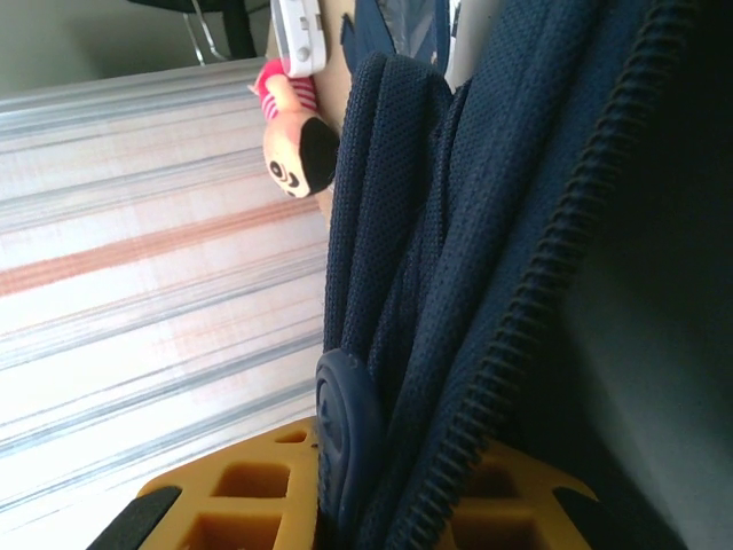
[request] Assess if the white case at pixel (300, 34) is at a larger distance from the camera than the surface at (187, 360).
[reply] no
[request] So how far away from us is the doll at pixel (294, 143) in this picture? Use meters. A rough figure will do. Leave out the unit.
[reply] 0.52
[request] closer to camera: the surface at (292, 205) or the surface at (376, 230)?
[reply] surface at (376, 230)
